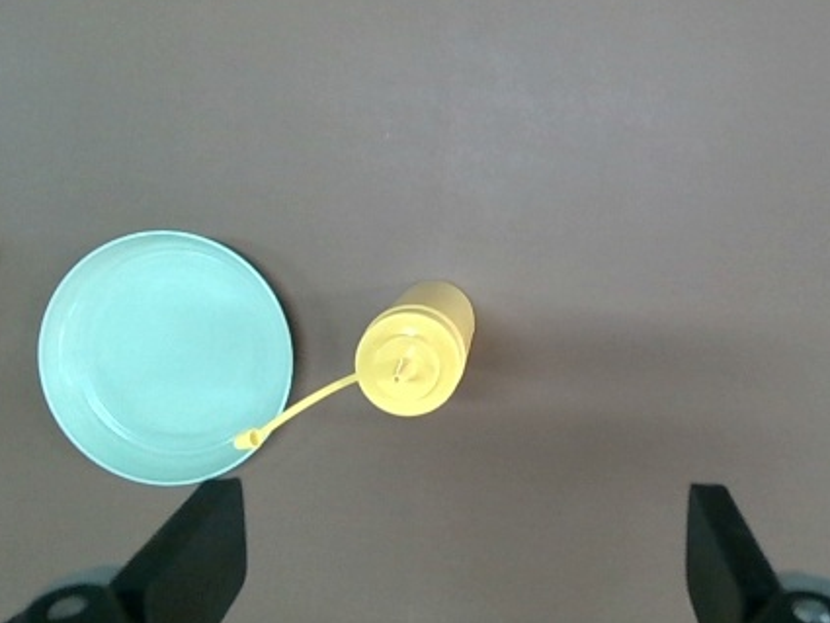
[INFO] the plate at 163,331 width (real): 189 millimetres.
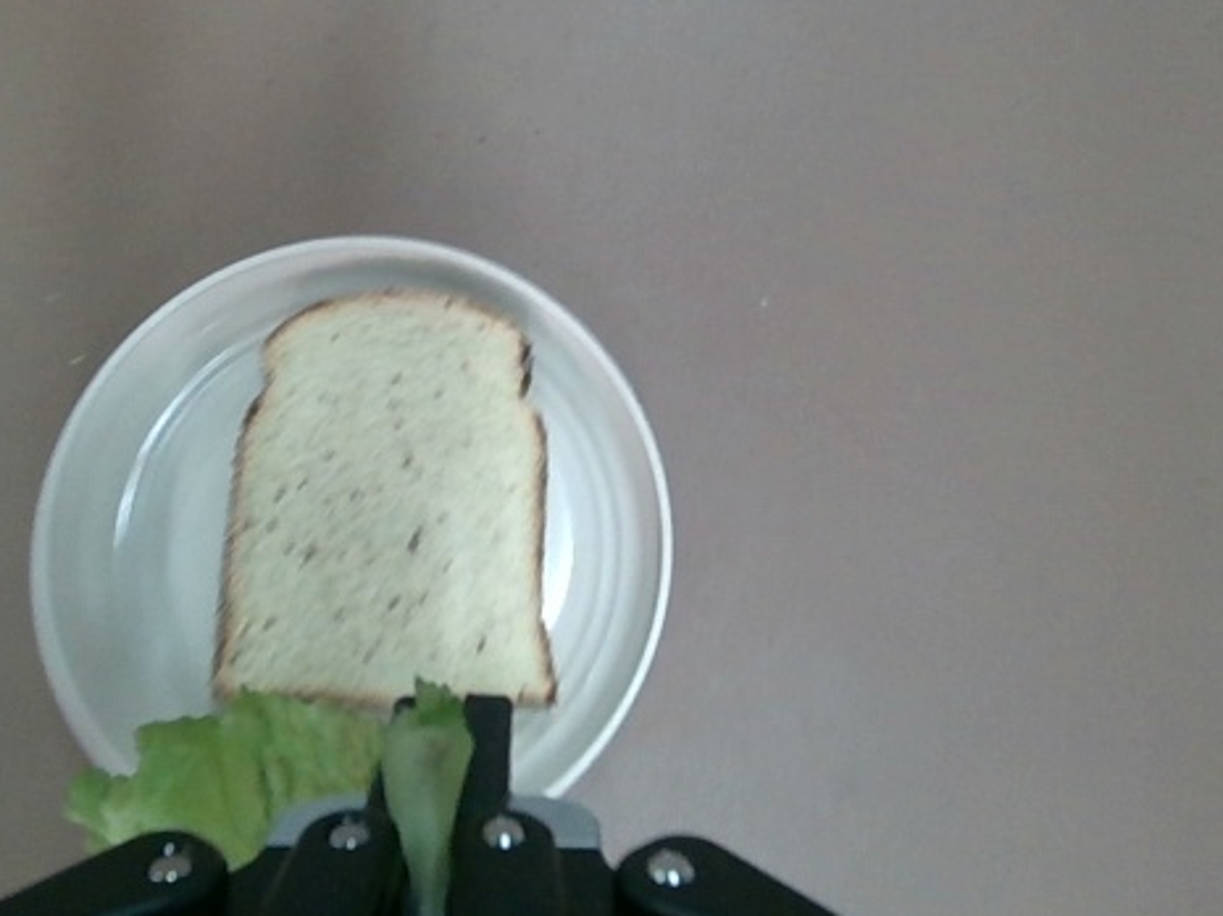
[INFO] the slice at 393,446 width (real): 99 millimetres.
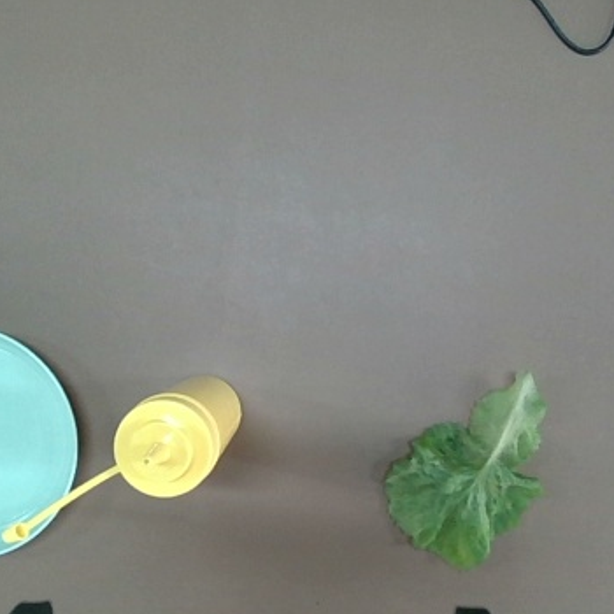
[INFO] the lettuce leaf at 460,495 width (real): 106 millimetres.
